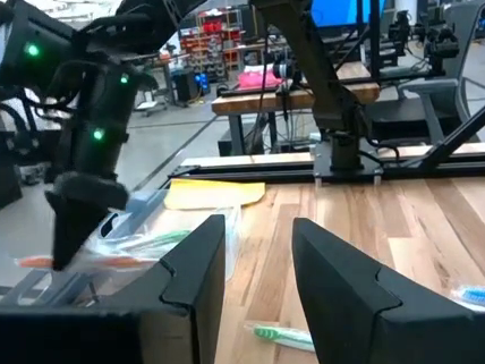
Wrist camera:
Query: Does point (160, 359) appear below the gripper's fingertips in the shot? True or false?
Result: true
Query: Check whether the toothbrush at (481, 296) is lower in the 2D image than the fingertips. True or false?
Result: true
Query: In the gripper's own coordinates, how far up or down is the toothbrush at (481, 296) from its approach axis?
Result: 20.3 centimeters down
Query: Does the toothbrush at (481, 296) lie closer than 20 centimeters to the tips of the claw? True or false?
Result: false
